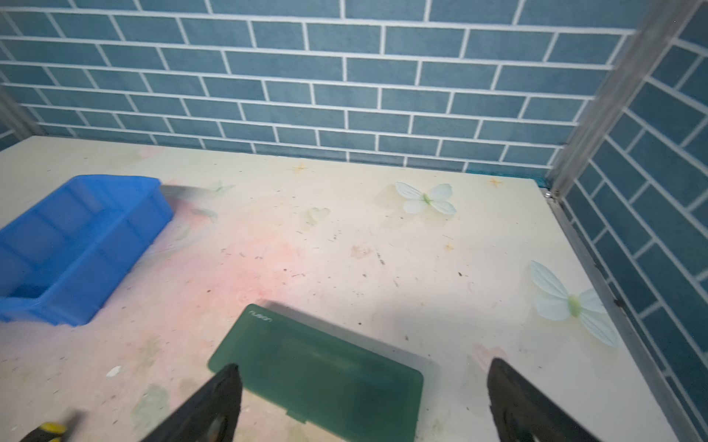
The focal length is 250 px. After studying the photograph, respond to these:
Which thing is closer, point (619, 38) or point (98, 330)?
point (98, 330)

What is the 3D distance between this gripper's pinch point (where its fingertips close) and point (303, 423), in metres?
0.170

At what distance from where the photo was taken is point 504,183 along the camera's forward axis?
473 millimetres

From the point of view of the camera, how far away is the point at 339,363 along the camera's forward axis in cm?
24.2

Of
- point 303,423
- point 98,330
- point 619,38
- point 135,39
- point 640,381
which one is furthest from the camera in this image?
point 135,39

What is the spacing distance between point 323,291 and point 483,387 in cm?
19.6

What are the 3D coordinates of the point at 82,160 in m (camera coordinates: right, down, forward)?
(-0.565, -0.127, 0.515)

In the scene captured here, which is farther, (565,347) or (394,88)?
(394,88)

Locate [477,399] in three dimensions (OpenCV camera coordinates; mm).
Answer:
(119, 157, 241)

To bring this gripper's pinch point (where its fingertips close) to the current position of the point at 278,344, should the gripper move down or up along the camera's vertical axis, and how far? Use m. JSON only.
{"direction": "down", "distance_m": 0.061}

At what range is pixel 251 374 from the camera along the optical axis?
23.4cm

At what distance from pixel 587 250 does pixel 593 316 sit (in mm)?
190

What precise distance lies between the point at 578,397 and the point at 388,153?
43.9 centimetres

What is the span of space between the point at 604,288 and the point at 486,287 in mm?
214

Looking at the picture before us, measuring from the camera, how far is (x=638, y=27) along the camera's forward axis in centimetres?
34.9

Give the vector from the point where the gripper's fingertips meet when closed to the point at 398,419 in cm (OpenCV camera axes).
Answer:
(3.3, 10.4, 11.9)

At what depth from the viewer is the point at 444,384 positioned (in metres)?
0.250

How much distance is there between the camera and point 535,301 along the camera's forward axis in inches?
12.30

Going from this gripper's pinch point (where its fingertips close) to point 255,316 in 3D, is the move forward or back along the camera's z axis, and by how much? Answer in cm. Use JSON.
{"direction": "forward", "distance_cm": 17.4}

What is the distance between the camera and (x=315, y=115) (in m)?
0.493

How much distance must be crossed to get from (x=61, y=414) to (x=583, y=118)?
2.571 feet

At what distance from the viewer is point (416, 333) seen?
284 mm

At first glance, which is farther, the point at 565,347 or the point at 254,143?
the point at 254,143

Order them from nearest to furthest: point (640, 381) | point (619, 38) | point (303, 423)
point (303, 423)
point (640, 381)
point (619, 38)

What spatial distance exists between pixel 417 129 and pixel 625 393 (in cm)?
43.3

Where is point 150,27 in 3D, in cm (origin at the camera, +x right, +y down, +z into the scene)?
(-34.8, -31.7, 42.3)

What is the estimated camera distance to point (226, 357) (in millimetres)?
243
